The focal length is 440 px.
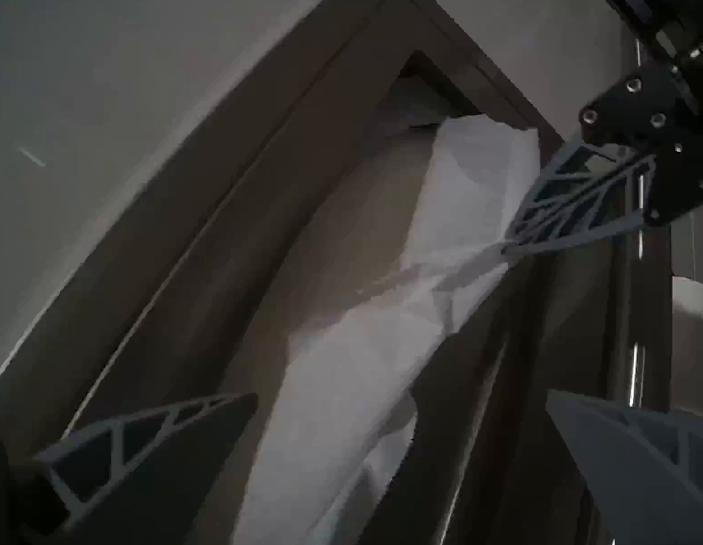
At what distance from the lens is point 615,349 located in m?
0.22

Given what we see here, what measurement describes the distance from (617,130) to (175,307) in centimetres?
17.2

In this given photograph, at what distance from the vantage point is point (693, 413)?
0.866 ft

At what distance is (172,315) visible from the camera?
0.518 ft

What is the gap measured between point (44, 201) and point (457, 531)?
22.4cm

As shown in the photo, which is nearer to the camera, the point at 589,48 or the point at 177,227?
the point at 177,227

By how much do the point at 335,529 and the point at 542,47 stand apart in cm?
43.3

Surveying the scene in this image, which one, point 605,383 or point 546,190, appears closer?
point 546,190

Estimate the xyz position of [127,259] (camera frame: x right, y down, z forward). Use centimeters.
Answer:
(-7.9, -0.5, 15.5)

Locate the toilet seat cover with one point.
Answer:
(472, 192)

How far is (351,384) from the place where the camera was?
0.588ft

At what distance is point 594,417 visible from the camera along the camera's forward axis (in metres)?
0.08

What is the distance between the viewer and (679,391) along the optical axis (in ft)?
0.90

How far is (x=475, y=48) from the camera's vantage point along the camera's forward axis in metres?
0.31

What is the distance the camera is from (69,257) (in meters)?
0.15

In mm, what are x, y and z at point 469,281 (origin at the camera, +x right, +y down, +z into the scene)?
(51, 4, 187)

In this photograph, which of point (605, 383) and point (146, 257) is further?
point (605, 383)

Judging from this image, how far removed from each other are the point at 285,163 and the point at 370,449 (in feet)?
0.42
